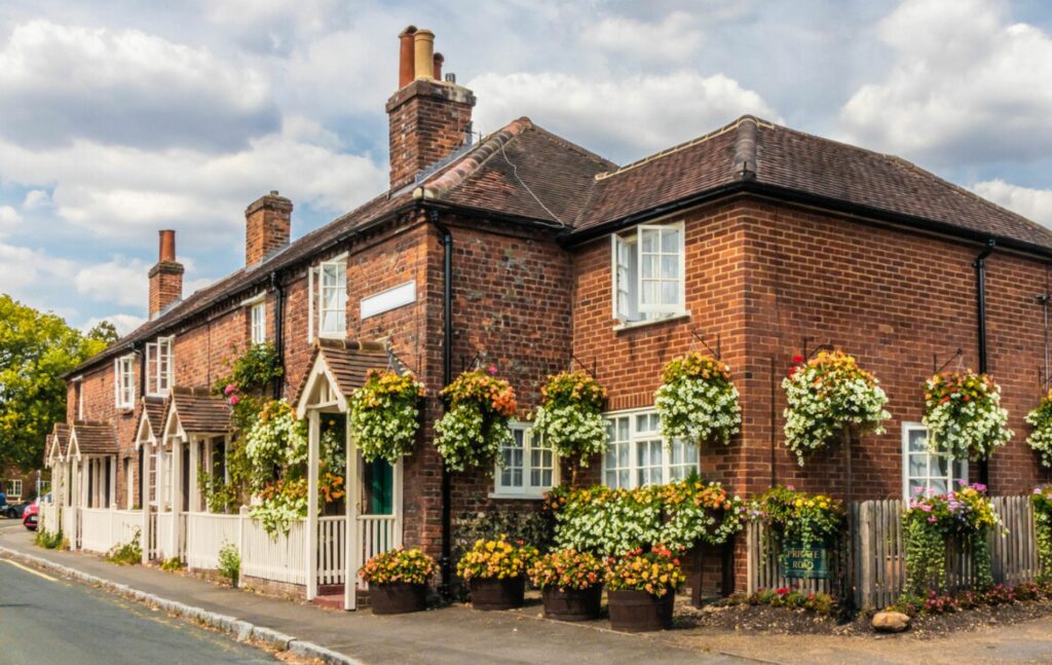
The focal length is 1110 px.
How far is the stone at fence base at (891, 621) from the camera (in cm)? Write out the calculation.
Endpoints: (871, 621), (910, 623)
Actual size ≈ 40.1 cm
Apparent size = sqrt((910 - 871)^2 + (623 - 621)^2) = 39 px
Depth = focal length * actual size / apparent size = 1110 * 40.1 / 39 = 1141.3 cm
